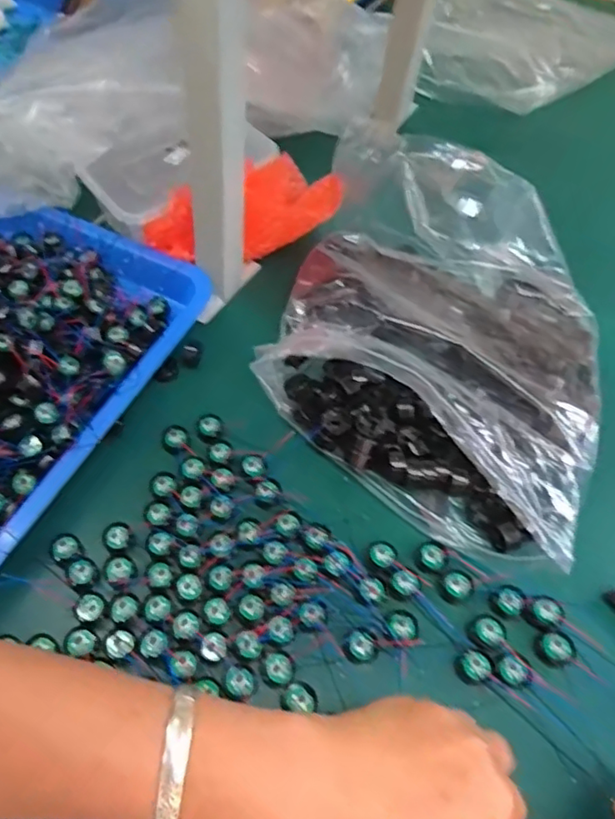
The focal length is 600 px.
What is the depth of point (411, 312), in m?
0.404
